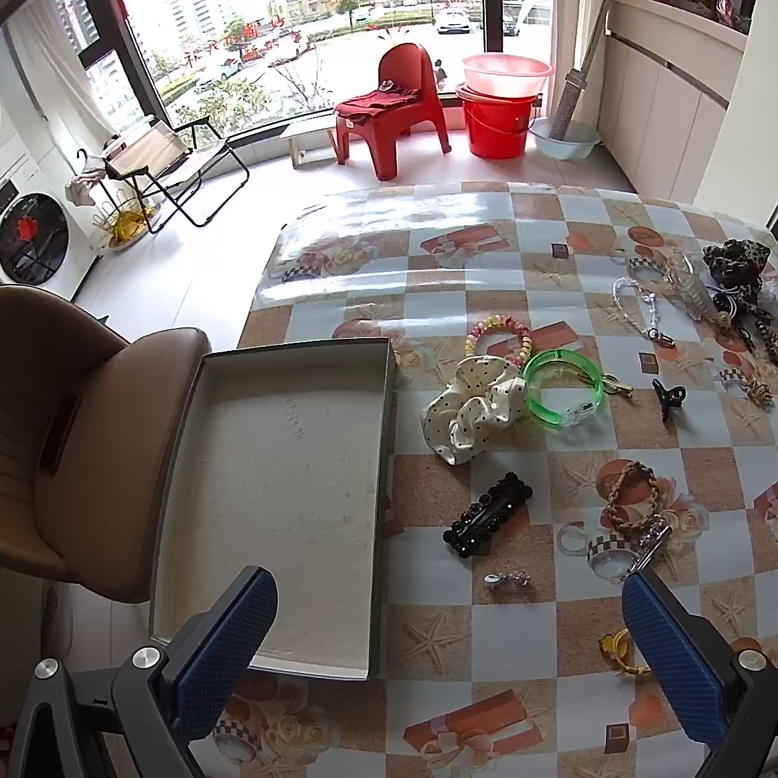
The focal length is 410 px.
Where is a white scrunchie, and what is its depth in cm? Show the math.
Pixel: (485, 397)
Endpoints: (427, 443), (516, 367)
Size in the image = √((516 - 427)² + (443 - 367)²) = 117 px
Real size ≈ 9.9 cm
Depth = focal length × real size / size in the image = 410 × 9.9 / 117 = 34.7 cm
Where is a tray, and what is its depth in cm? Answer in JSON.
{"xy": [276, 479], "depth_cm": 35.4}
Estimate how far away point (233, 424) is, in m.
0.379
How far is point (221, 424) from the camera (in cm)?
38.1
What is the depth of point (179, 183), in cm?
123.6
